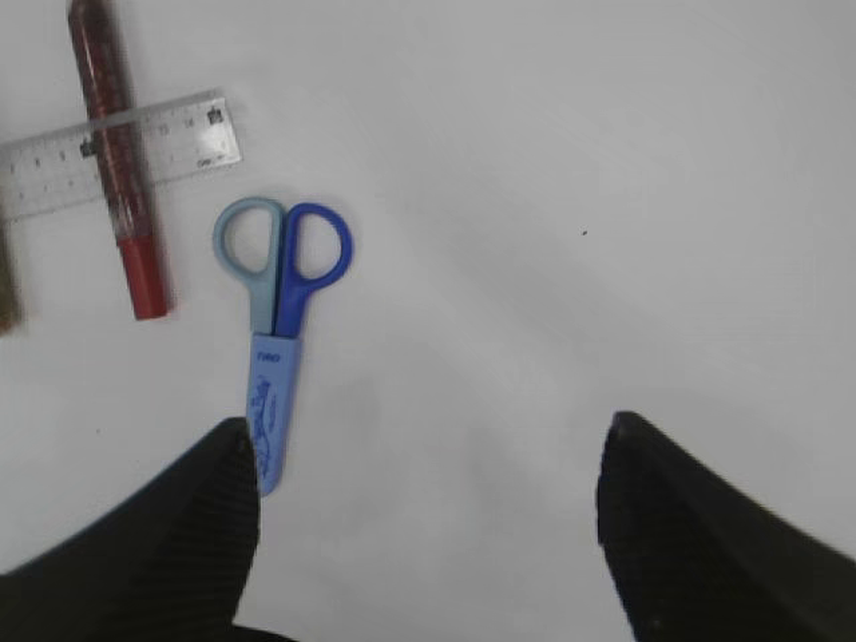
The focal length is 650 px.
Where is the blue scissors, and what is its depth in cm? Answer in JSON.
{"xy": [273, 321], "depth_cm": 26.1}
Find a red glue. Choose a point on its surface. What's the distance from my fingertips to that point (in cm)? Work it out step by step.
Where the fingertips would meet: pixel (424, 433), depth ~ 12.1 cm
Red glue: pixel (118, 159), depth ~ 24.9 cm
Ahead = object depth - fingertip depth = 24.9 - 12.1 = 12.8 cm
Right of the fingertips ~ -11.6 cm
Down from the fingertips ~ -7.7 cm
Straight-line distance = sqrt(ahead**2 + right**2 + down**2) = sqrt(12.8**2 + (-11.6)**2 + (-7.7)**2) = 18.9 cm
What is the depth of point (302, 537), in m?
0.277
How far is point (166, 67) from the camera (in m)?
0.257
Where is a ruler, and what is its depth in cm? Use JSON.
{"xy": [48, 167], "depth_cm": 25.9}
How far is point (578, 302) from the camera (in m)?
0.262
